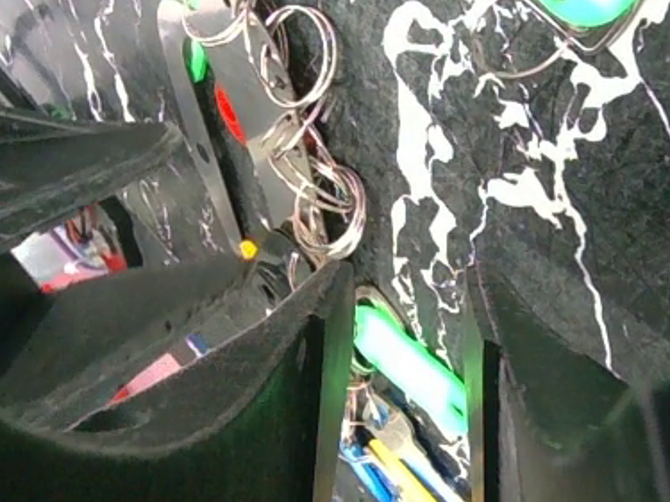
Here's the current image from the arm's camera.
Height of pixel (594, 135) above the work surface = 0.0cm
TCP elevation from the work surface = 2.6cm
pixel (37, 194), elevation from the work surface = 6.4cm
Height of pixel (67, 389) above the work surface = 7.8cm
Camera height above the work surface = 9.4cm
